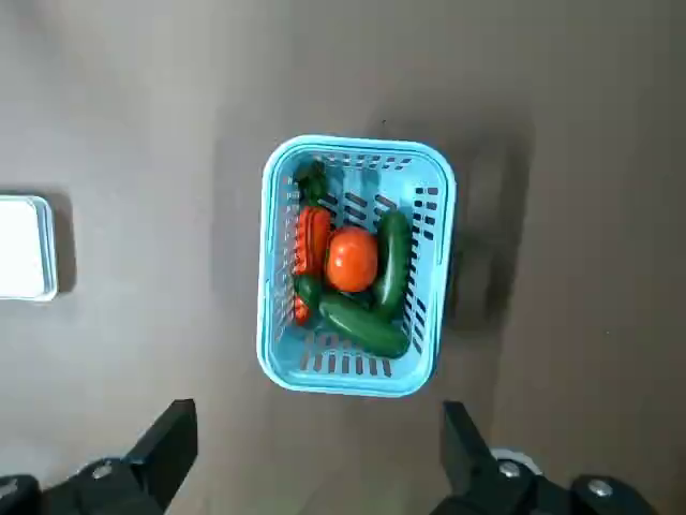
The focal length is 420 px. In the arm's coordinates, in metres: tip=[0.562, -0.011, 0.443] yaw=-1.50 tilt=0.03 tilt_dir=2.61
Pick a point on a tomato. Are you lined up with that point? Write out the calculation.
Tomato: at (353, 261)
Spot straight below the gripper: (343, 262)
Offset right in the picture ~ 0.012 m
Offset up in the picture ~ 0.000 m
Picture right, in the arm's axes = (cos(yaw), sin(yaw)) = (cos(-1.50), sin(-1.50)) = (0.071, -0.997)
Picture up, in the arm's axes = (-sin(yaw), cos(yaw)) = (0.997, 0.071)
Move = offset right * picture right + offset up * picture up = 0.012 * (0.071, -0.997) + 0.000 * (0.997, 0.071) = (0.001, -0.012) m
Goal = tip + move = (0.562, -0.011) + (0.001, -0.012) = (0.563, -0.023) m
Distance to move = sqrt(0.001**2 + (-0.012)**2) = 0.012 m
Lined up (within 0.02 m)? 0.012 < 0.02, so yes
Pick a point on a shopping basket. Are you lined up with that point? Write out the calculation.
Shopping basket: at (434, 269)
Spot straight below the gripper: (343, 262)
Offset right in the picture ~ 0.098 m
Offset up in the picture ~ 0.001 m
Picture right, in the arm's axes = (cos(yaw), sin(yaw)) = (cos(-1.50), sin(-1.50)) = (0.071, -0.997)
Picture up, in the arm's axes = (-sin(yaw), cos(yaw)) = (0.997, 0.071)
Move = offset right * picture right + offset up * picture up = 0.098 * (0.071, -0.997) + 0.001 * (0.997, 0.071) = (0.008, -0.098) m
Goal = tip + move = (0.562, -0.011) + (0.008, -0.098) = (0.570, -0.109) m
Distance to move = sqrt(0.008**2 + (-0.098)**2) = 0.098 m
Lined up (within 0.02 m)? 0.098 >= 0.02, so no
